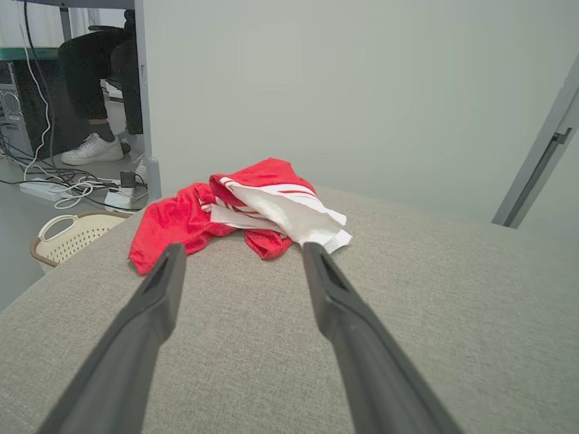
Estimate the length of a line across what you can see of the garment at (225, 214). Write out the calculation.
Real size ≈ 20.3 cm
Opposite edges: (140, 224), (320, 203)
Size in the image = √((320 - 140)² + (224 - 203)²) = 181 px
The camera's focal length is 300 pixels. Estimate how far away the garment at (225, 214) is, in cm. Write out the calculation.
Distance from the camera = focal length · real size / size in the image = 300 · 20.3 / 181 = 33.6 cm
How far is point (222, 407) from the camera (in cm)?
18.9
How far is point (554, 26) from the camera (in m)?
0.52
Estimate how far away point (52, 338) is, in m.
0.22
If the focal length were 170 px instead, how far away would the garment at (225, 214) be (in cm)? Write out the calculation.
Distance from the camera = focal length · real size / size in the image = 170 · 20.3 / 181 = 19.1 cm
